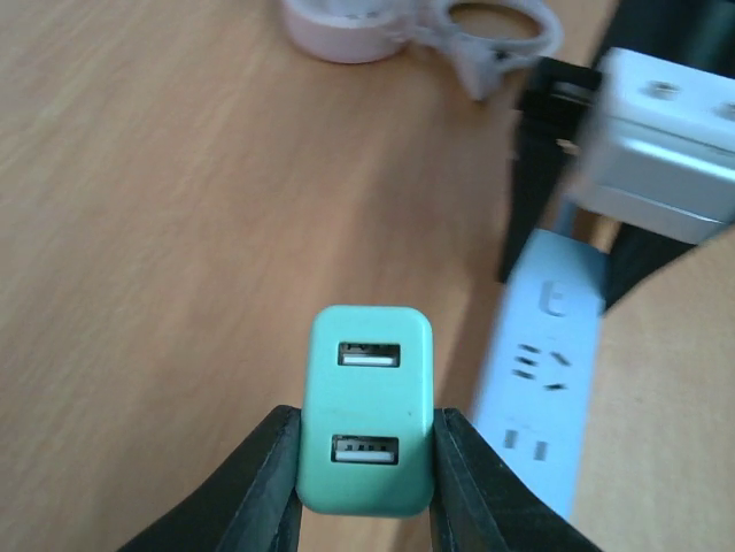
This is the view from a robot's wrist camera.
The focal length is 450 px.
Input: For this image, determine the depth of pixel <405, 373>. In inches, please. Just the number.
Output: 3.4
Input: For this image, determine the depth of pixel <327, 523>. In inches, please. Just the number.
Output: 7.6
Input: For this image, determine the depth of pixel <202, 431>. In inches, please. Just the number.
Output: 8.2
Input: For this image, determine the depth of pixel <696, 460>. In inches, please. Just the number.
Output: 8.3
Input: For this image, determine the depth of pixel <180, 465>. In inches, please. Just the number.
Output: 7.9
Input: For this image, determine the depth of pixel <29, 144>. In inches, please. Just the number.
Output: 11.1
